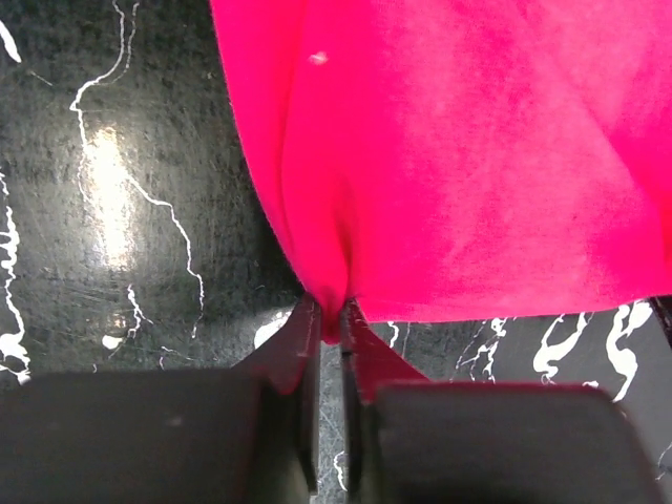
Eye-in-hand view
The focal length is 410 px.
Out of the spot at (569, 378) and the spot at (567, 17), which is closer in?
=> the spot at (567, 17)
what depth is the spot at (203, 173) at
I need it in cm.
=> 13 centimetres
What is the distance between the spot at (502, 20) and the spot at (82, 338), measured point to point? I need it in cm.
=> 17 centimetres
Checking: how far is the spot at (82, 338) from my camera right now? I need it in cm.
=> 14 centimetres
Find the distance between the spot at (68, 148) and the camera. I need it in cm.
=> 12 centimetres
